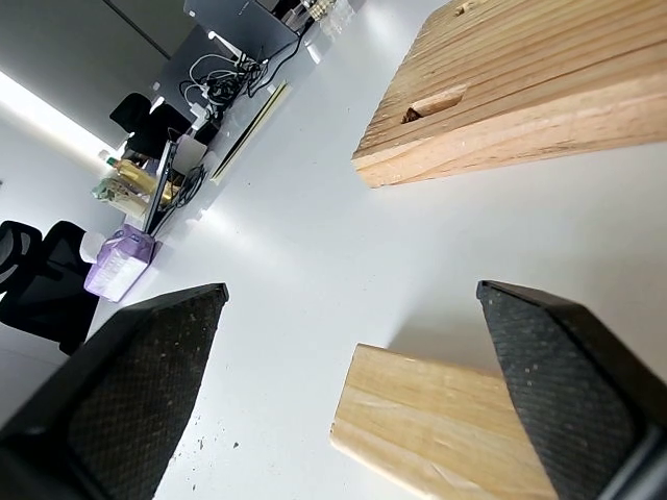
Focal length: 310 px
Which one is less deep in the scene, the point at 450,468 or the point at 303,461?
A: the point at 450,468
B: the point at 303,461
A
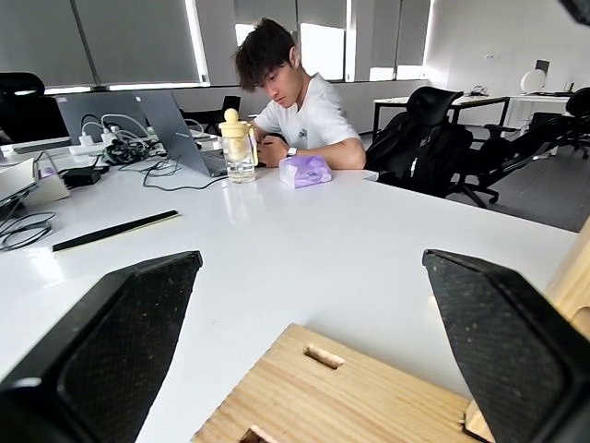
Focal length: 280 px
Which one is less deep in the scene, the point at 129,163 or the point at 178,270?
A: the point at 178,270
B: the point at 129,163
A
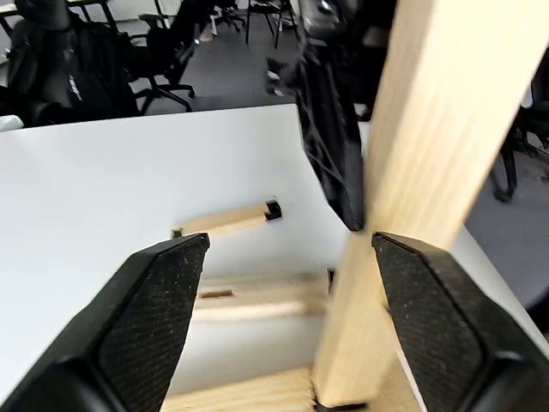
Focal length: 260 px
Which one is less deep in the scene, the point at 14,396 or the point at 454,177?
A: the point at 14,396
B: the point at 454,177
A
